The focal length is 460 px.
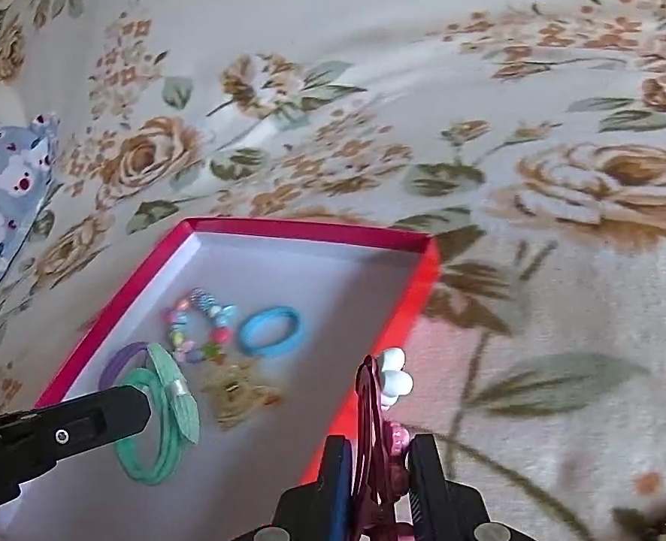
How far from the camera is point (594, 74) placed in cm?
35.0

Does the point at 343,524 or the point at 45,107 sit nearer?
the point at 343,524

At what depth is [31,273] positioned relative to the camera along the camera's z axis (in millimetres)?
577

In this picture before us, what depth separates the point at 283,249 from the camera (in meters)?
0.323

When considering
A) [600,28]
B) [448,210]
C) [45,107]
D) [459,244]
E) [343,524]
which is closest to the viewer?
[343,524]

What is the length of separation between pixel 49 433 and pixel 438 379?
0.171 m

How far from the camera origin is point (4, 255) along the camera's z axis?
1.994ft

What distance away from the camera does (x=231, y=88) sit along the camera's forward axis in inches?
20.36

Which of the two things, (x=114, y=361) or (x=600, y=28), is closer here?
(x=114, y=361)

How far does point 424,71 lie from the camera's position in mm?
451

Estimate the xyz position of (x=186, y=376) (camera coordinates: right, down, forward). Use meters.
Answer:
(-0.093, 0.064, 0.273)

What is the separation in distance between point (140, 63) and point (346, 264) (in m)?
0.455

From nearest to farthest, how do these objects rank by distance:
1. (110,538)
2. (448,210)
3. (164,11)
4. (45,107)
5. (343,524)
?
(343,524), (110,538), (448,210), (164,11), (45,107)

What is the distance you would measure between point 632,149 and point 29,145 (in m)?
0.828

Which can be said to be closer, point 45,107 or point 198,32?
point 198,32

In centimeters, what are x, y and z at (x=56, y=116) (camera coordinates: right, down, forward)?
(-46.7, -27.2, 64.9)

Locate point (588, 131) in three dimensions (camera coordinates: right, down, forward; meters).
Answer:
(0.188, -0.111, 0.300)

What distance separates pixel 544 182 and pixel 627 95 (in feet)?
0.498

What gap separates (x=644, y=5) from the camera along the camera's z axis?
33.5cm

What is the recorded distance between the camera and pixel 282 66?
489 mm

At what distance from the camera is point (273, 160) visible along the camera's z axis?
0.476 meters

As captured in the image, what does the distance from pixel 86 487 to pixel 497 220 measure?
307mm

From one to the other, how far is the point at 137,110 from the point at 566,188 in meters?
0.533
